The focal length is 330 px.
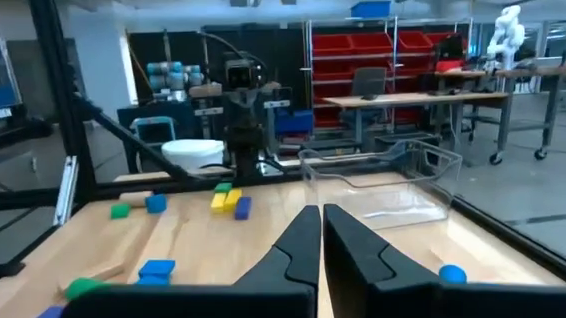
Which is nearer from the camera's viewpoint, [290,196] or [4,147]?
[290,196]

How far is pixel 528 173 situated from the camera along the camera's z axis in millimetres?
3159

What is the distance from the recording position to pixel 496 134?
13.427 ft

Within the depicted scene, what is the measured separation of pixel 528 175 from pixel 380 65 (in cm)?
209.6

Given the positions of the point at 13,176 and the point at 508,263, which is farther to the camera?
the point at 13,176

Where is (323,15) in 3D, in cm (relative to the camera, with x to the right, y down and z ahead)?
(56.9, -200.6, 452.6)

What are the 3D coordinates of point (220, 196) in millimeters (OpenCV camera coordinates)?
(-128, 77, 668)

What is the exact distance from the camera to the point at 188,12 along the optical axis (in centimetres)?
431.6

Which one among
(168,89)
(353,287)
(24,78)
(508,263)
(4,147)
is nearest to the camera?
(353,287)

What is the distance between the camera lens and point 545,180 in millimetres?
2958

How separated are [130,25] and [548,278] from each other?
4.882m

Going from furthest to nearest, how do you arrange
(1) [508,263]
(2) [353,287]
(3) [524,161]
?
(3) [524,161], (1) [508,263], (2) [353,287]

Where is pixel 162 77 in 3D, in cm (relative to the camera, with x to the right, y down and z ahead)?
(-93.3, -63.2, 253.4)

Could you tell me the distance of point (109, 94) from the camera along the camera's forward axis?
437.2cm

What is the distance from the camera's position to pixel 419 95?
3.489 meters

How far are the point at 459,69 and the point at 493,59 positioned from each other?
0.483 m

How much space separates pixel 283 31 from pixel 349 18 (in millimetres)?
995

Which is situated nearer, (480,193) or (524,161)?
(480,193)

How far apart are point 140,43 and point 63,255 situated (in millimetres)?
3756

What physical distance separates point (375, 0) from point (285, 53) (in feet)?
4.785

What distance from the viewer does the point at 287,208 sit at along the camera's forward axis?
63.1 centimetres

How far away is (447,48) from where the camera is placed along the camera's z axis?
4.114 meters

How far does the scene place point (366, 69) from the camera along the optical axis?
147.51 inches
